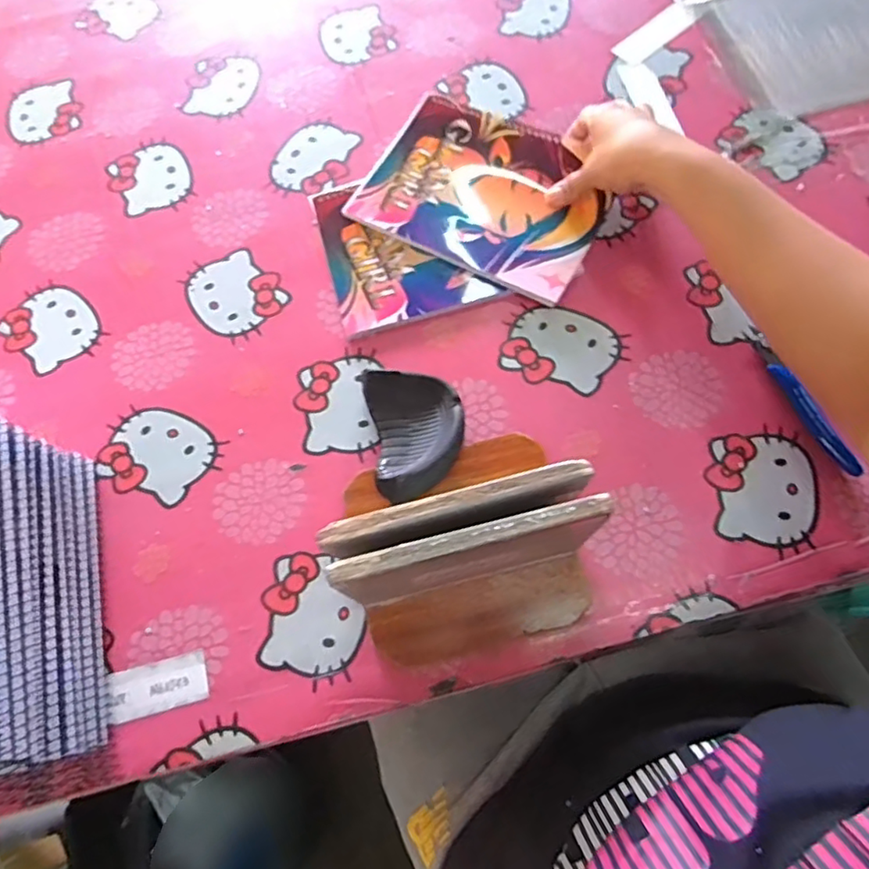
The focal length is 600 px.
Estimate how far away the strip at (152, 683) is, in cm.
40.0
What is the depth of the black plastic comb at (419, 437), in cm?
43.1
